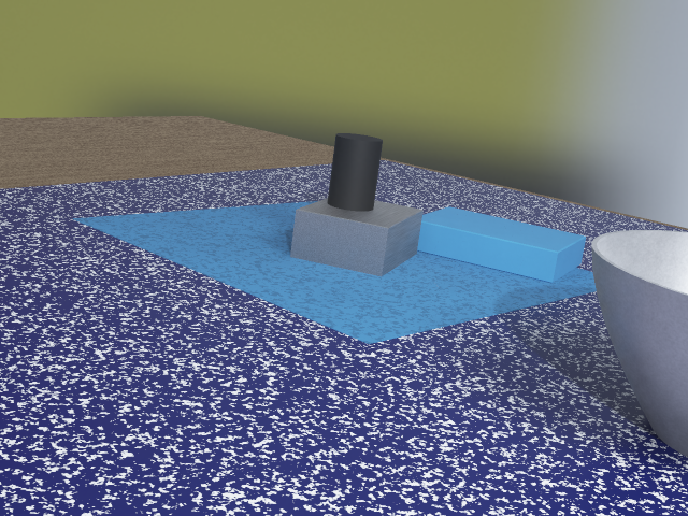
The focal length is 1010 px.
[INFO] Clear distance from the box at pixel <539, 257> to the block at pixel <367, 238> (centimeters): 0.7
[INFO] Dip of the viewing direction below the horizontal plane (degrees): 14
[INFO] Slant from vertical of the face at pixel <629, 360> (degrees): 30
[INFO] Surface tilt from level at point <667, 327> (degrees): 69
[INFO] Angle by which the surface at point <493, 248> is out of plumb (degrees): 0
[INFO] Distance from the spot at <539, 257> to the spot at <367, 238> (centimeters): 11.6
